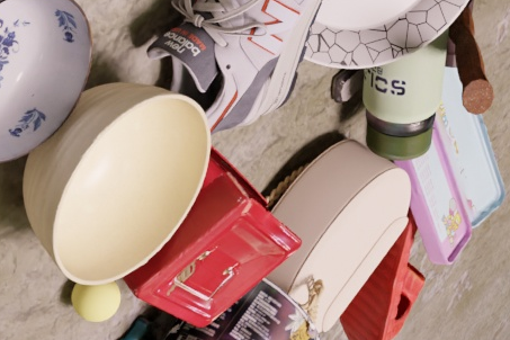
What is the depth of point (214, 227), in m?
0.812
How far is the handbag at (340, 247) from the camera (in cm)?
107.7
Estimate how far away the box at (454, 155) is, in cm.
115.3
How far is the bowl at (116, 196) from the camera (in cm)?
73.4
